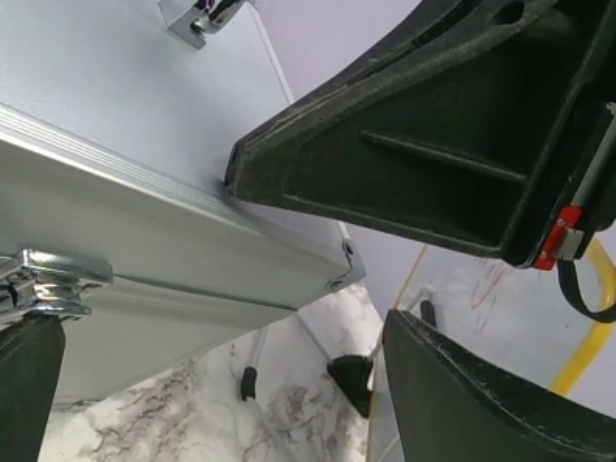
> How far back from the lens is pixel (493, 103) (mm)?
It's 169 mm away.
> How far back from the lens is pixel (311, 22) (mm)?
It's 863 mm away.
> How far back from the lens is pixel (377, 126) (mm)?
It's 162 mm away.
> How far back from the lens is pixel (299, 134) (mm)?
It's 156 mm away.
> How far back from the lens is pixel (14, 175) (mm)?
It's 114 mm away.
